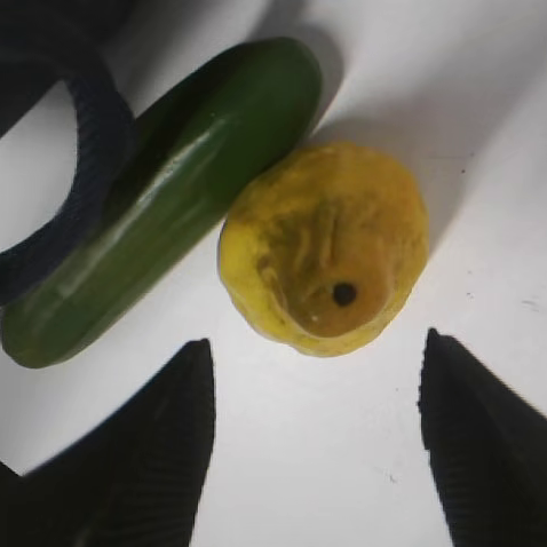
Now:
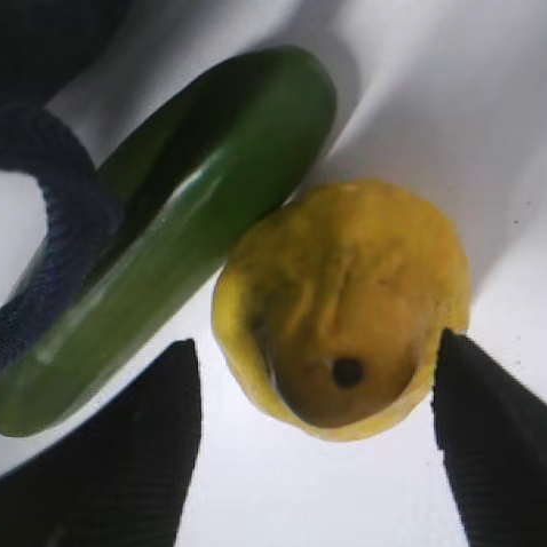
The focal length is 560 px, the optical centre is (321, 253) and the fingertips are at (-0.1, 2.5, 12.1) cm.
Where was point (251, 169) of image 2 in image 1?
[250, 132]
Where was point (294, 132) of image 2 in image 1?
[287, 100]
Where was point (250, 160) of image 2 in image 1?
[249, 125]
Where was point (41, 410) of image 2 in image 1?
[54, 344]
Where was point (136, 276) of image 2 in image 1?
[150, 219]
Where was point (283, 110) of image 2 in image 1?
[278, 82]
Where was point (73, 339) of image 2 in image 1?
[92, 275]
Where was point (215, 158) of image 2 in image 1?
[221, 122]
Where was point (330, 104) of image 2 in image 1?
[317, 83]
